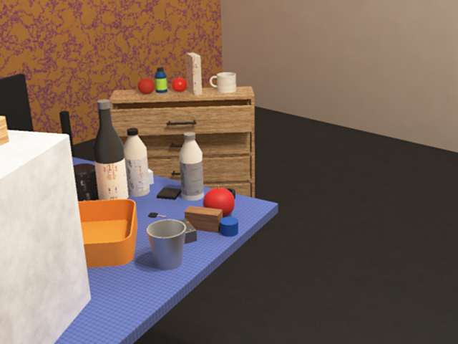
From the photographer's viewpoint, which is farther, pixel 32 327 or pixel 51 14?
pixel 51 14

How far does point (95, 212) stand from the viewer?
57.61 inches

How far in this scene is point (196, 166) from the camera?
1.547m

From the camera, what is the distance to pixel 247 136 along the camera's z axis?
264.0 cm

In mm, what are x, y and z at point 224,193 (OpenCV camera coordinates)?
(-12, 53, 1452)

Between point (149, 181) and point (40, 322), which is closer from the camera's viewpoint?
point (40, 322)

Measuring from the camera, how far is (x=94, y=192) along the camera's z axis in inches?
60.17

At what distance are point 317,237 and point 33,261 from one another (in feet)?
6.522

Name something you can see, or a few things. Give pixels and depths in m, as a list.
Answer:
- cylinder (229, 226): 1.379 m

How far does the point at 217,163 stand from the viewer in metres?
2.684

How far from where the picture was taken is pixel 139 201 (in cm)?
158.7

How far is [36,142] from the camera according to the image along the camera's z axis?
1.004 m

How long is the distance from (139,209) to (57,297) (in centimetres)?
51.8

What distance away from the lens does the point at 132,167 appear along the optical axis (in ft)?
5.183

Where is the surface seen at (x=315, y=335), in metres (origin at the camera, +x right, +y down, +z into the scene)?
(0.317, 0.598, 2.120)

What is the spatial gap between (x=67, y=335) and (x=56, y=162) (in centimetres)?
32.3

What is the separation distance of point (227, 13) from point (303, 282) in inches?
117.03

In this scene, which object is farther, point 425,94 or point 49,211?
point 425,94
